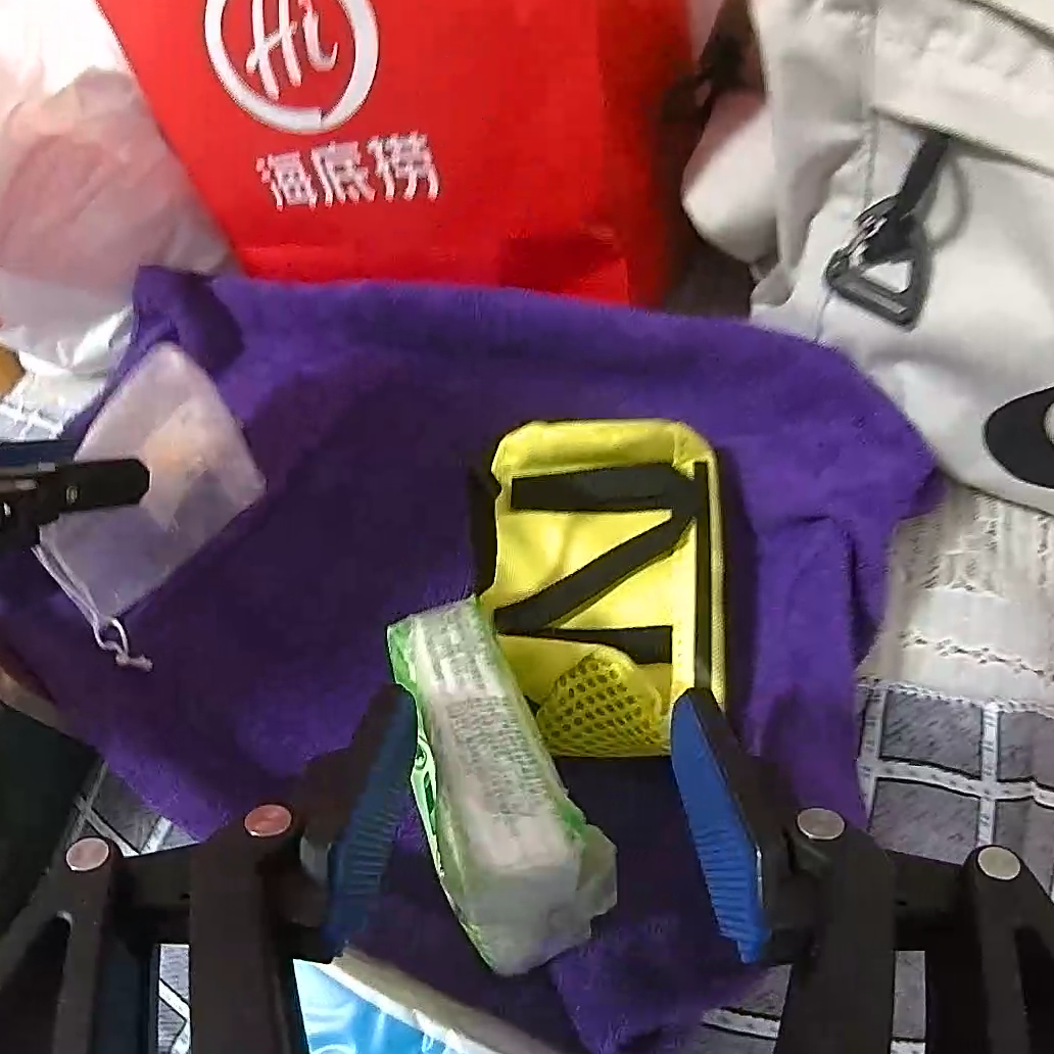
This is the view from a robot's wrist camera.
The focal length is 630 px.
To get to the yellow pouch, must the towel at (369, 396) move right or left in the picture?
right
For the yellow pouch to reach the towel at (369, 396), which vertical direction in the image does it need to move?
up
Is the yellow pouch narrow enough to go between the gripper's fingers at their full opening of 10 centimeters? Answer yes or no.
yes
To get to the yellow pouch, which way along the depth axis does the towel at (369, 396) move, closer to the camera or farther from it?
closer
